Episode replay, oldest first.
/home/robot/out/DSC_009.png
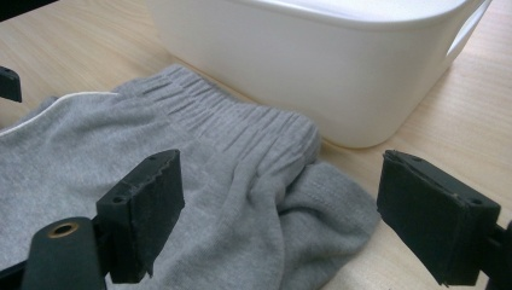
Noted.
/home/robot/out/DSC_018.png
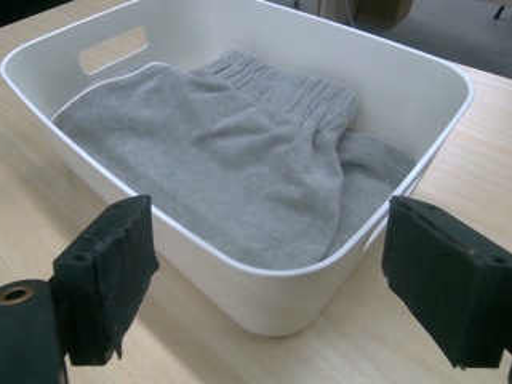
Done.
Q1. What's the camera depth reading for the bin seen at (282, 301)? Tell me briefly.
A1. Depth: 15.3cm.

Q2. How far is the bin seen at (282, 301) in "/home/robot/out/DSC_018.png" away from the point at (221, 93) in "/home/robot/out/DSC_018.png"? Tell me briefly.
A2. Around 18.4cm.

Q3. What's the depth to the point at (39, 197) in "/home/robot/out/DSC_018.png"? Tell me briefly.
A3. Roughly 27.6cm from the viewpoint.

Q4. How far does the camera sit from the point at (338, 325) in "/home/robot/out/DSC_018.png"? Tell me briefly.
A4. Looks like 21.3cm.

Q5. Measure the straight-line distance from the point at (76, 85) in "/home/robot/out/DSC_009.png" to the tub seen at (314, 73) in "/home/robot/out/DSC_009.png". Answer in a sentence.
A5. It's about 26.0cm.

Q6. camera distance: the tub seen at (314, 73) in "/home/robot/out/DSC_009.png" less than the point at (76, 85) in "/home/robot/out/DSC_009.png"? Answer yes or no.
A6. Yes.

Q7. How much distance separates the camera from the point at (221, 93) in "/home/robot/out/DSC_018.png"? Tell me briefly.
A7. Roughly 28.0cm from the viewpoint.

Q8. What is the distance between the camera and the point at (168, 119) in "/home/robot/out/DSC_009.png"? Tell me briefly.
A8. Roughly 17.0cm.

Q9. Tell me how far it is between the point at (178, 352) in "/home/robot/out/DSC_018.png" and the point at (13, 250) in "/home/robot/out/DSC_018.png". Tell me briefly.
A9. Best guess: 14.8cm.

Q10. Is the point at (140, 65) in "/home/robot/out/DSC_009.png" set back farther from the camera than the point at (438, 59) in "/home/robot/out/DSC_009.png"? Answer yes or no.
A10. Yes.

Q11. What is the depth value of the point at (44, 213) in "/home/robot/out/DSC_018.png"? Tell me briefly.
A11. 26.5cm or so.

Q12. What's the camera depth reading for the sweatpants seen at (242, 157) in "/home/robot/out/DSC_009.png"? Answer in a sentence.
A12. It's 14.0cm away.

